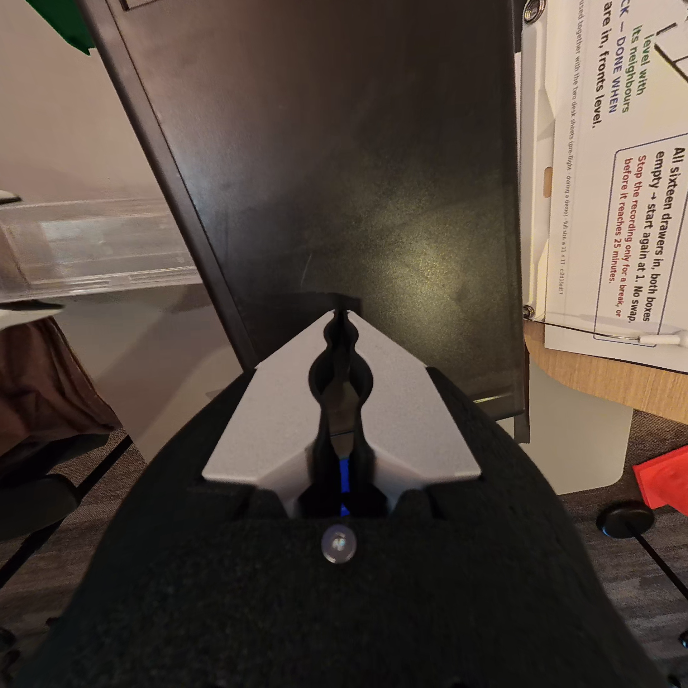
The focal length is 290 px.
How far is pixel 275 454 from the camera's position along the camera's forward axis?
6.9cm

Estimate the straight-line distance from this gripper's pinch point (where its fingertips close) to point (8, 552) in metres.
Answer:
2.361

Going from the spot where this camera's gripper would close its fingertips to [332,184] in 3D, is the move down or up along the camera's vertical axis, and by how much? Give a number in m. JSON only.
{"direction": "up", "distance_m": 0.057}

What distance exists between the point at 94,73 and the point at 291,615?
0.448m

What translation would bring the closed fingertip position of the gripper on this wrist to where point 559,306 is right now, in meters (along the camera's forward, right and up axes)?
(0.081, 0.175, 0.015)

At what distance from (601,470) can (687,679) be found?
3.439 meters

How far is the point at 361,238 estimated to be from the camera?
0.140m

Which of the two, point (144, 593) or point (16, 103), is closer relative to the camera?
point (144, 593)

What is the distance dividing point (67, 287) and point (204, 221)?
150 millimetres

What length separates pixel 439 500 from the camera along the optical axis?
0.196ft

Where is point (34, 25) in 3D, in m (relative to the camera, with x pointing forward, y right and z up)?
(0.265, -0.284, 0.292)

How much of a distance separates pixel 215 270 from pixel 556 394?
1.598 feet

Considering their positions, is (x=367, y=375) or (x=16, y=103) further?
(x=16, y=103)

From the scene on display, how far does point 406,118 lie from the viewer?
0.402ft

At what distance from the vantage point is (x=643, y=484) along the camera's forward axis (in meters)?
1.318

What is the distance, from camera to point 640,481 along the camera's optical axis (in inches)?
51.77

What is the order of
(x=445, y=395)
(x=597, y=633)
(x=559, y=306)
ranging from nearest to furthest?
(x=597, y=633), (x=445, y=395), (x=559, y=306)

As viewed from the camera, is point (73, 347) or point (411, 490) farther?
point (73, 347)

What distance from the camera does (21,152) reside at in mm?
301

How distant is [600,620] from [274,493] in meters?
0.057

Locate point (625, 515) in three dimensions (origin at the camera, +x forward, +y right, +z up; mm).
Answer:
(1384, 1349, -822)

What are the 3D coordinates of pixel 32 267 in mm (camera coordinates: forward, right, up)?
(202, -218, 54)

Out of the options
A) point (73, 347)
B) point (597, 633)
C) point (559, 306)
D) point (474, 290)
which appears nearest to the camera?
point (597, 633)

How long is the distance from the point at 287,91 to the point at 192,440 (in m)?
0.136

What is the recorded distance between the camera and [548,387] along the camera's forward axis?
0.424 metres

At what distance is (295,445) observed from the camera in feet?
0.232

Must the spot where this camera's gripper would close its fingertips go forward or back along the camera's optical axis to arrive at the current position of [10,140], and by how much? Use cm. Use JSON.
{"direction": "forward", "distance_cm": 14.5}
